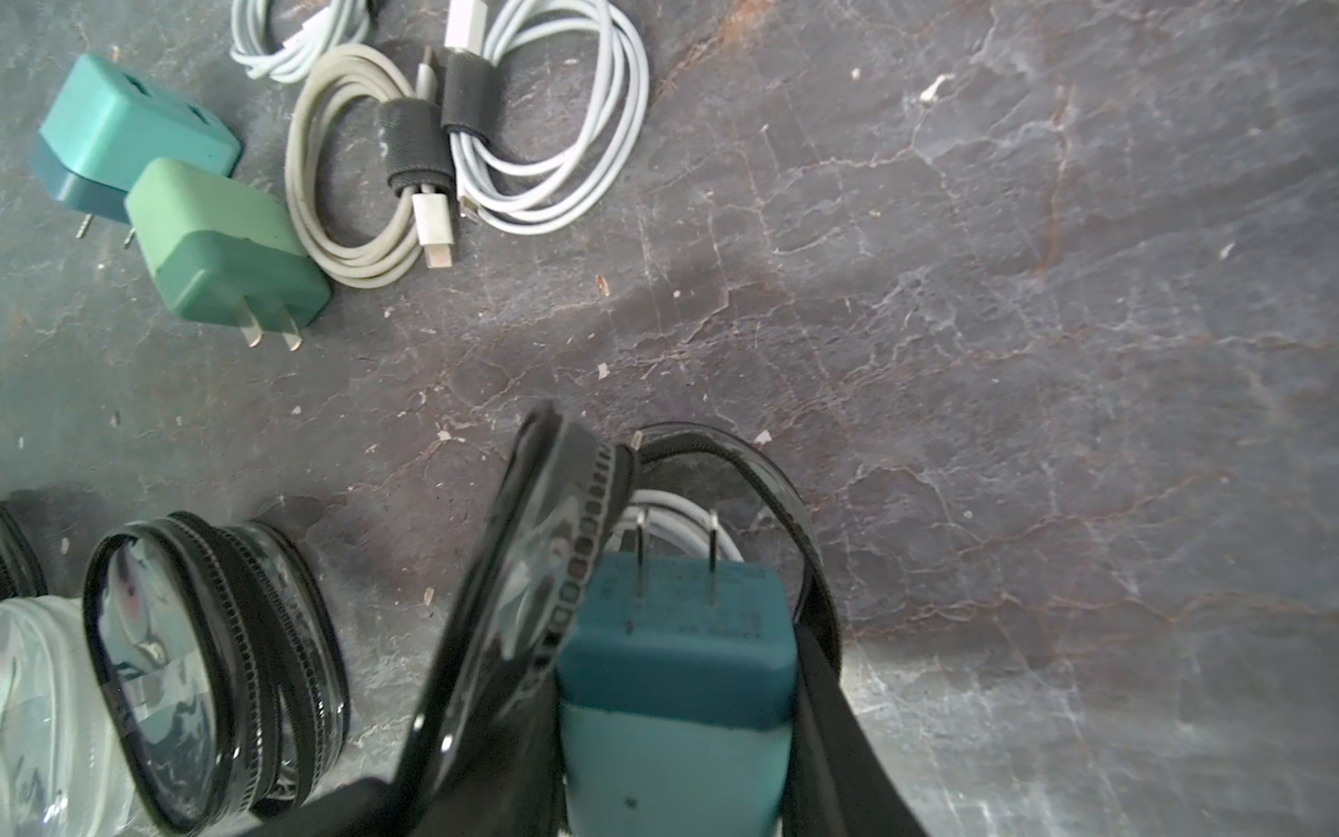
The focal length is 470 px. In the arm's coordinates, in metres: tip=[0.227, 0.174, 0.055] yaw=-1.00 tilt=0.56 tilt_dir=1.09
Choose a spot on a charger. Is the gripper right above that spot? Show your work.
Charger: at (675, 652)
Going straight down, the gripper lands at: (661, 672)
Offset right in the picture: about 0.008 m
Offset up in the picture: about 0.013 m
Picture right, in the arm's axes = (cos(yaw), sin(yaw)) = (cos(-1.00), sin(-1.00)) = (0.540, -0.841)
Picture up, in the arm's axes = (-sin(yaw), cos(yaw)) = (0.841, 0.540)
Move = offset right * picture right + offset up * picture up = 0.008 * (0.540, -0.841) + 0.013 * (0.841, 0.540) = (0.015, 0.000) m
New position = tip + move = (0.227, 0.174) + (0.015, 0.000) = (0.242, 0.174) m
Length of the move = sqrt(0.015^2 + 0.000^2) = 0.015 m
Lined up (within 0.02 m)? 0.015 < 0.02, so yes
